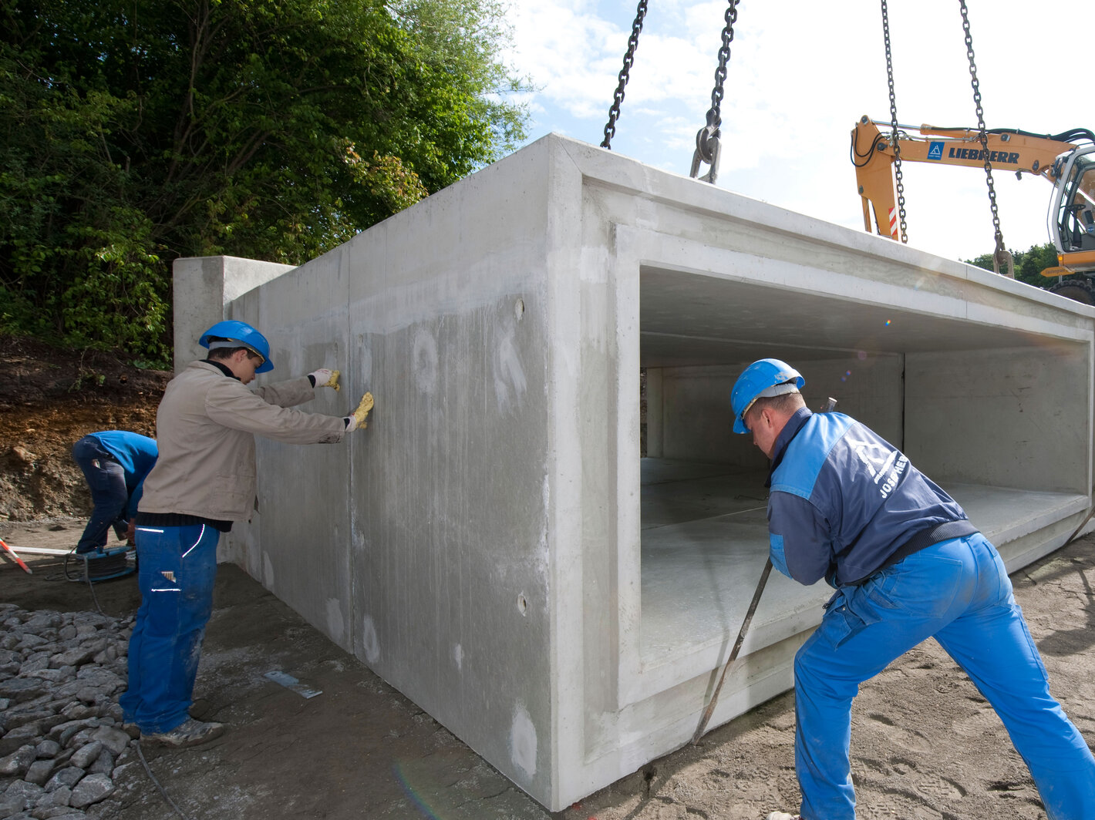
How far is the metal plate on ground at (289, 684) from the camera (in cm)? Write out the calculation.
Endpoints: (268, 671), (316, 696)
Real size ≈ 30.9 cm
Size in pixels = sqrt((316 - 268)^2 + (696 - 671)^2) = 54 px
Focal length ≈ 590 px
Distance = focal length * real size / size in pixels = 590 * 30.9 / 54 = 337.6 cm
